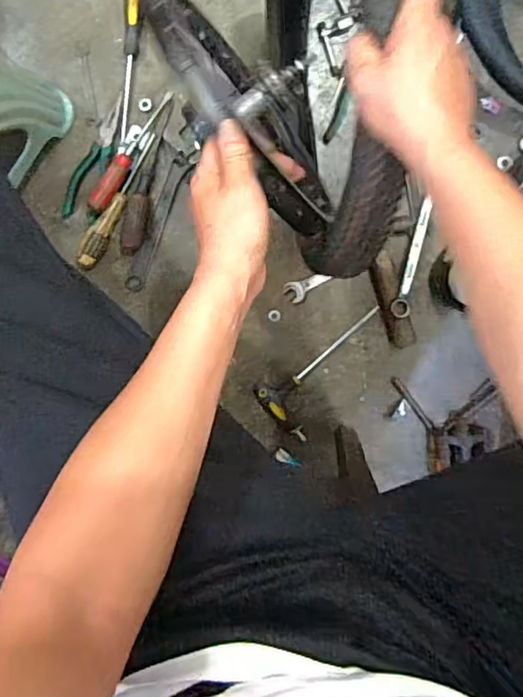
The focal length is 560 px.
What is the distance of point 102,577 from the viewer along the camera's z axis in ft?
1.12

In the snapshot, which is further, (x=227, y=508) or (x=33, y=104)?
(x=33, y=104)

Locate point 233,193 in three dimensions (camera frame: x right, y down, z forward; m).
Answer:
(-0.022, -0.120, 0.409)

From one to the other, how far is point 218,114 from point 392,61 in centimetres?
13.8

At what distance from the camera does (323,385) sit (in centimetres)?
81.5

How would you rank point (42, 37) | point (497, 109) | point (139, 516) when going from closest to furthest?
point (139, 516), point (42, 37), point (497, 109)

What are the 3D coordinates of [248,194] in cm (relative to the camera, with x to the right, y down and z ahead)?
(-1.1, -11.9, 41.0)

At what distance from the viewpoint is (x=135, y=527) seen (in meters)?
0.36

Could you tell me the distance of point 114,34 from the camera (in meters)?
0.69

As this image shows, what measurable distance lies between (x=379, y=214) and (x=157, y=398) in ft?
0.79

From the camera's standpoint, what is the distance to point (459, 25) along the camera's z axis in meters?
0.65

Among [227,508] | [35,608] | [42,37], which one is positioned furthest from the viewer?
[42,37]

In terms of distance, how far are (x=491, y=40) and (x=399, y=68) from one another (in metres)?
0.38

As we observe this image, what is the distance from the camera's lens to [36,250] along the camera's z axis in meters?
0.51

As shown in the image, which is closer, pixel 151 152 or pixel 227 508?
pixel 227 508

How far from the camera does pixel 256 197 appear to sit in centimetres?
41.2

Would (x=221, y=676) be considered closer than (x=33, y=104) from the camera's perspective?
Yes

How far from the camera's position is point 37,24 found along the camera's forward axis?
0.68 m

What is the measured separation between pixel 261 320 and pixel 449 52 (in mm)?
466

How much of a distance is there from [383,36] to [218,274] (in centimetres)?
21.4

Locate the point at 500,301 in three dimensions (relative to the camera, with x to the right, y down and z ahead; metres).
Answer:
(0.134, -0.030, 0.332)

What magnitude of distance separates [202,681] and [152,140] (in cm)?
60.2

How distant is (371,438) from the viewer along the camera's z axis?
2.734 ft
